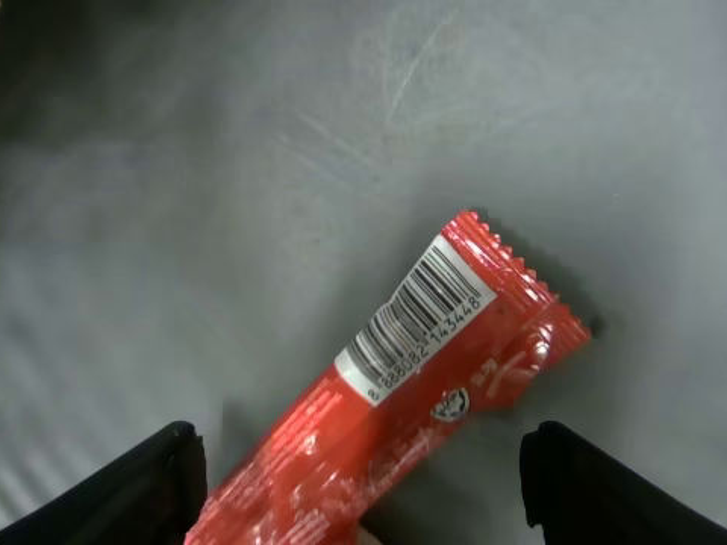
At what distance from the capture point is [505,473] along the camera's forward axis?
0.108m

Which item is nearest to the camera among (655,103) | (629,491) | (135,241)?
(629,491)

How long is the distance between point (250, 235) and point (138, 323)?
0.035 m

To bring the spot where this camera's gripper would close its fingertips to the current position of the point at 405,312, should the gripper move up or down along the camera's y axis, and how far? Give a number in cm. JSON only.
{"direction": "up", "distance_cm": 2.6}

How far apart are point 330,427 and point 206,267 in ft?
0.144

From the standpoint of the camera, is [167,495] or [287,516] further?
[287,516]

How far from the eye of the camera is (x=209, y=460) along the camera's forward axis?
120 millimetres

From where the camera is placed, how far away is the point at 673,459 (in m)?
0.101

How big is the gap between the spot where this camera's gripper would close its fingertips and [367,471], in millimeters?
8

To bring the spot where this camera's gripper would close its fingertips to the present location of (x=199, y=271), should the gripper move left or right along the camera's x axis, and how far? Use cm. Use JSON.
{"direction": "left", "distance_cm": 3.6}

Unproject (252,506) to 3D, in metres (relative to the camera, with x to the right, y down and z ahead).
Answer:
(-0.024, 0.051, 0.107)

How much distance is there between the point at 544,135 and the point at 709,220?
3.5 centimetres

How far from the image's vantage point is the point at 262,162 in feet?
0.334

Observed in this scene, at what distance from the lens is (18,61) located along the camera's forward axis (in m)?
0.100

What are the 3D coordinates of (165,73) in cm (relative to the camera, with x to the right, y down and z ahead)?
(-4.0, -4.1, 10.0)

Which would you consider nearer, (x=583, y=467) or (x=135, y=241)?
(x=583, y=467)

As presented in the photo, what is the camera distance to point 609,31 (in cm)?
8.8

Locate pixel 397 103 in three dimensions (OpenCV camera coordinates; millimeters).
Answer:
(7, -33, 96)

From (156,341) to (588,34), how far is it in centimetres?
11.0

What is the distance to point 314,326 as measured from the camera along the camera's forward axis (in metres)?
0.108

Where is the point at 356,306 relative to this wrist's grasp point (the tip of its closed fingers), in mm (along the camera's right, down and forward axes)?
(-2, -27, 10)

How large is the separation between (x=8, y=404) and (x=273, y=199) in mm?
90

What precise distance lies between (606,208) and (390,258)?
43 mm

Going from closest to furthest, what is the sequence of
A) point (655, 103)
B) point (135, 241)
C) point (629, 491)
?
point (629, 491)
point (655, 103)
point (135, 241)

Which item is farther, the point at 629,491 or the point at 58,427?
the point at 58,427

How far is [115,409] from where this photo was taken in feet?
0.395

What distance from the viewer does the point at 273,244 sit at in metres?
0.105
